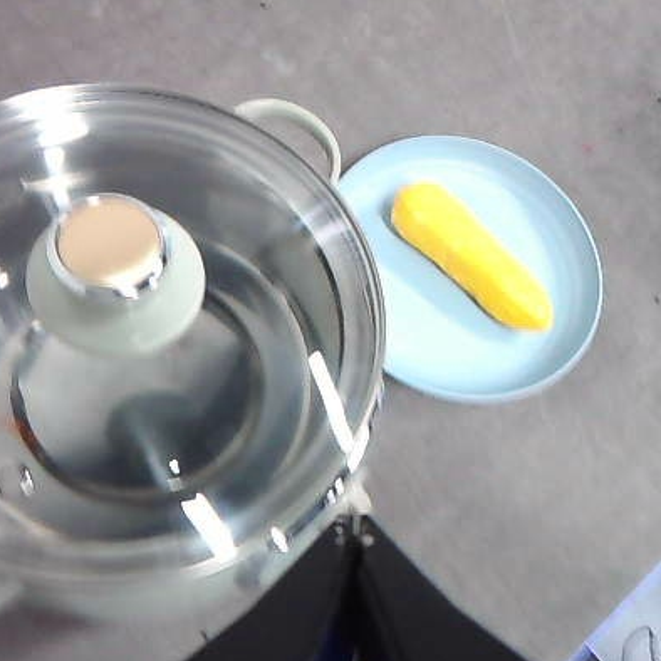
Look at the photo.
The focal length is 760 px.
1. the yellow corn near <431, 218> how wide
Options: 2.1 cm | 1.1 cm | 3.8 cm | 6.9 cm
3.8 cm
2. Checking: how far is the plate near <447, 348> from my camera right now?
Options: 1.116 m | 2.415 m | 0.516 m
0.516 m
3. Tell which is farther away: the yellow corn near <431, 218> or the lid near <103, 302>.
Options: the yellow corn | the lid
the yellow corn
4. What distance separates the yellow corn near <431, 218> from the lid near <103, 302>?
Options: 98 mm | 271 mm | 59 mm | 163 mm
271 mm
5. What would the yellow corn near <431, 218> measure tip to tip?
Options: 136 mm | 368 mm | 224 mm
136 mm
